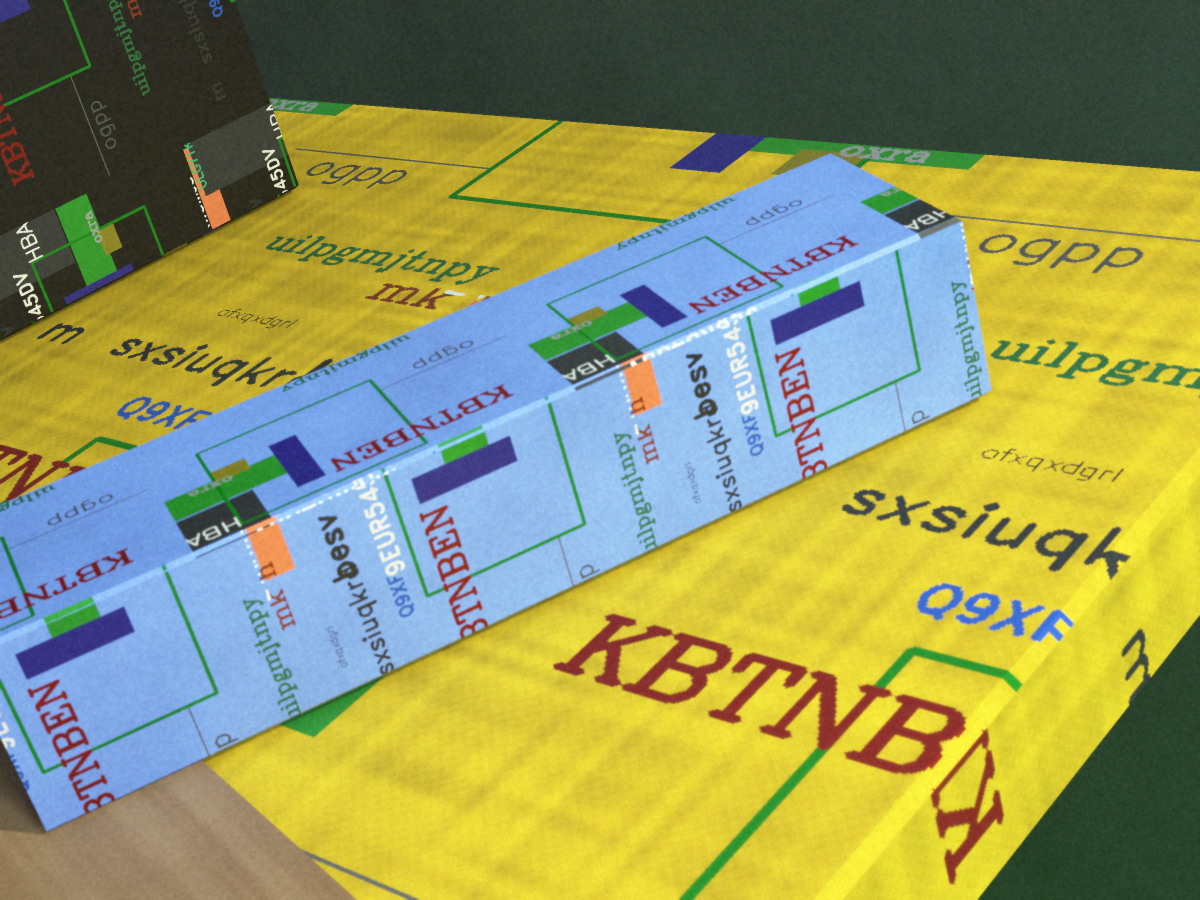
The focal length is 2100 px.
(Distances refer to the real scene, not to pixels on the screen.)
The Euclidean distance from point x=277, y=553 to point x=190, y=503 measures 1.9 cm.
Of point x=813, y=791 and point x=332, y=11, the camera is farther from point x=332, y=11.
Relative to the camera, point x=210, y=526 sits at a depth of 32.5 cm.
